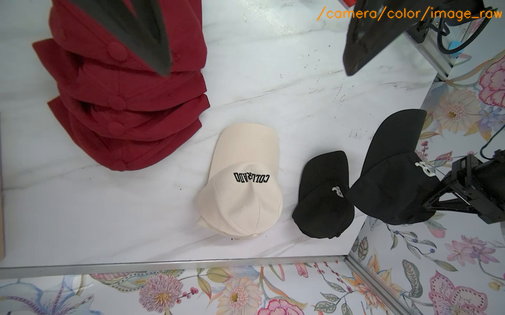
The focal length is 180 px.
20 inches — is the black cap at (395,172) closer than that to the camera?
yes
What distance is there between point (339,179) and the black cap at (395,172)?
about 7 inches
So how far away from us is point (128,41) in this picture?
about 3 inches
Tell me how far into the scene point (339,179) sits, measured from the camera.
about 21 inches
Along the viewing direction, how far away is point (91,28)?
about 7 inches
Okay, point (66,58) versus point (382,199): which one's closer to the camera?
point (66,58)
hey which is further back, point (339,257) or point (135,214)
point (339,257)
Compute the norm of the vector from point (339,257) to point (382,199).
about 21 inches
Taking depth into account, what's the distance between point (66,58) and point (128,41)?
about 9 inches
